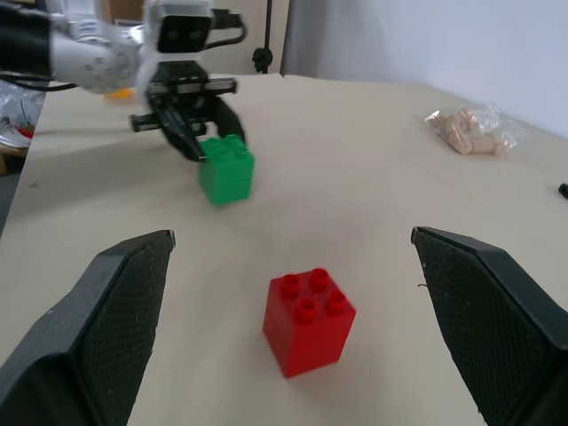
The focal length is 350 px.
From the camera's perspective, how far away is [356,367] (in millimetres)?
187

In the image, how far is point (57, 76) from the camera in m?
0.31

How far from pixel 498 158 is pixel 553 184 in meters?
0.08

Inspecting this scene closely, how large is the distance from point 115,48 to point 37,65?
0.07m

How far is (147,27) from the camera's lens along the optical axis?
10.93 inches

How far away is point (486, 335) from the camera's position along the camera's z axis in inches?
2.72

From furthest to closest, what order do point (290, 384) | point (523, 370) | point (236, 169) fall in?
point (236, 169) → point (290, 384) → point (523, 370)

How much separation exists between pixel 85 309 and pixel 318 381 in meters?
0.15

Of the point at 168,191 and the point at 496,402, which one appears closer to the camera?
the point at 496,402

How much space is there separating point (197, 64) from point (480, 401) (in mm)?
311

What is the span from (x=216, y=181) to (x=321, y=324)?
0.505ft

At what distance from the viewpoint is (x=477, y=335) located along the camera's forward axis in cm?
7.2

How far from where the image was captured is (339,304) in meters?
0.16

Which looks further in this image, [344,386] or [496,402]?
[344,386]

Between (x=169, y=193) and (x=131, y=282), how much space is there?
23.3cm

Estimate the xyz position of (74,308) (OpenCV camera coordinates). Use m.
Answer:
(-0.036, 0.017, 0.061)

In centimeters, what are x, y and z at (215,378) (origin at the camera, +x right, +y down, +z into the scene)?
(-3.2, 8.3, 17.4)

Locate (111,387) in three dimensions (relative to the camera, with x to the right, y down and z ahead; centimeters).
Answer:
(-3.1, 3.2, 6.4)

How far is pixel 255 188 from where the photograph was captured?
1.065ft

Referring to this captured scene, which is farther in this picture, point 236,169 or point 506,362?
point 236,169

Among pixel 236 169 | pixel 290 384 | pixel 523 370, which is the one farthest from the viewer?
pixel 236 169

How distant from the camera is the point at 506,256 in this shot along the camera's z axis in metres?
0.07

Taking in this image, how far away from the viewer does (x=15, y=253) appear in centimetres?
22.1
